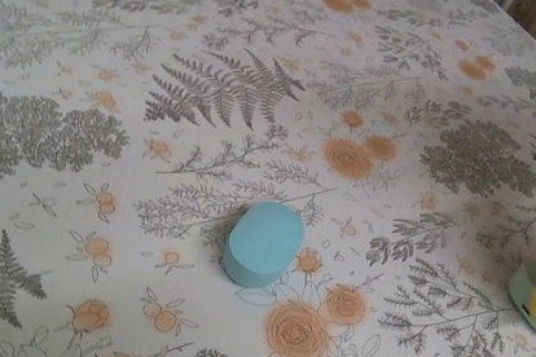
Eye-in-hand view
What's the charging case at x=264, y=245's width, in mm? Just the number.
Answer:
40
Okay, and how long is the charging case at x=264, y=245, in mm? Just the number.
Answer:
62
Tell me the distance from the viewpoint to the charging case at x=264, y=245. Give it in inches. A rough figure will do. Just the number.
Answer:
12
